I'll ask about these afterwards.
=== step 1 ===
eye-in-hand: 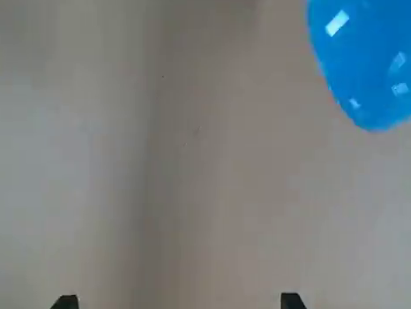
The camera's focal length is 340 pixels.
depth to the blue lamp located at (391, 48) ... 19.9 cm
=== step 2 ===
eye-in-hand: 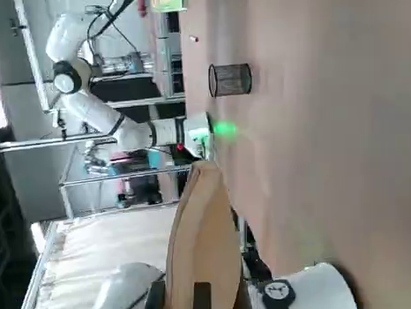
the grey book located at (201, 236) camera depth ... 16.8 cm
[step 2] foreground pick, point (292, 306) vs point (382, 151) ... Point (382, 151)
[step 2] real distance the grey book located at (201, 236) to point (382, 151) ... 36.8 cm
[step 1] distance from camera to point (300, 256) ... 54.5 cm
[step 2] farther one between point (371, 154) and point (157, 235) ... Point (157, 235)
